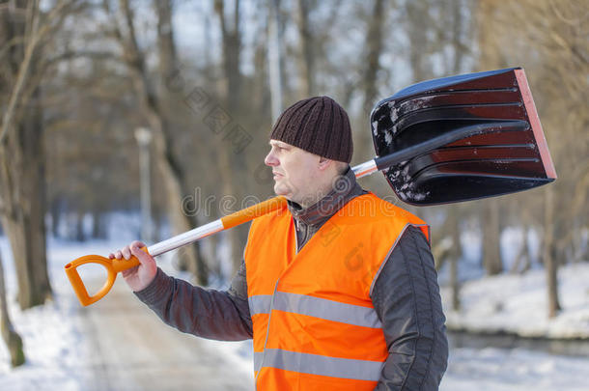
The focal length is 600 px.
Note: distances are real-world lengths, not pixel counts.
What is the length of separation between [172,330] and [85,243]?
107ft

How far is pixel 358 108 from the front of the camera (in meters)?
11.8

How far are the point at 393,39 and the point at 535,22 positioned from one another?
6.52 meters

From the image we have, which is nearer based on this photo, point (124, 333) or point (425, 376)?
point (425, 376)

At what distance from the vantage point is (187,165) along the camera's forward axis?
22.5 metres

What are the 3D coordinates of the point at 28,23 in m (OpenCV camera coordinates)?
(-3.22, -2.08, 7.27)

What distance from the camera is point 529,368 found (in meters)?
9.40

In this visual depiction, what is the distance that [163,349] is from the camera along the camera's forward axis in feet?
25.4

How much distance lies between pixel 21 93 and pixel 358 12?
738 centimetres

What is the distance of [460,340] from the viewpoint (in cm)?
1368

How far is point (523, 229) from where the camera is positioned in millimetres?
22828

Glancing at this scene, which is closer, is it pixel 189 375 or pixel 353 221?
pixel 353 221

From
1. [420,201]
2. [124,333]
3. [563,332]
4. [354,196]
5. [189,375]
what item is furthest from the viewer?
[563,332]

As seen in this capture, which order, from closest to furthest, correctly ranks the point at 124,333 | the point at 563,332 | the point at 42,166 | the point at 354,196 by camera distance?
the point at 354,196 < the point at 124,333 < the point at 42,166 < the point at 563,332

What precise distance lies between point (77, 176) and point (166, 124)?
16.5 m

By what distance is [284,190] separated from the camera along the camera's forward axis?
6.16 ft

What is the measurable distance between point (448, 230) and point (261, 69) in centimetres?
767

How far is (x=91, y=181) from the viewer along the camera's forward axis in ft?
98.1

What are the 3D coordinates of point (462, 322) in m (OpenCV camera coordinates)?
(4.53, 3.43, 16.16)

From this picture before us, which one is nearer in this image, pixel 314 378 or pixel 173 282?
pixel 314 378

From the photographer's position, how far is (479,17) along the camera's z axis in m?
10.1

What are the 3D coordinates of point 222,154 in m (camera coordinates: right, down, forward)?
(-1.85, -1.04, 15.42)

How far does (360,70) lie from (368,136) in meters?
1.85
